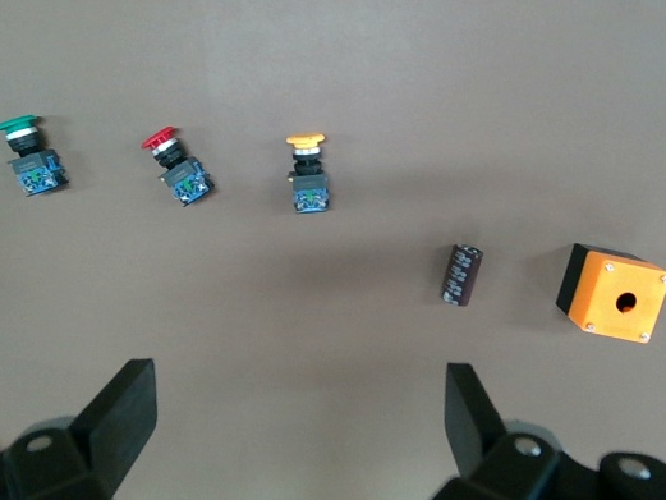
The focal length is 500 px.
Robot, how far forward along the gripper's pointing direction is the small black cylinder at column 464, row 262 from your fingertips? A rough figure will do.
roughly 35 centimetres
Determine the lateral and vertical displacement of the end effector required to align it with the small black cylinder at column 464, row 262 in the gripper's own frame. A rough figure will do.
15 centimetres to the right, 5 centimetres down
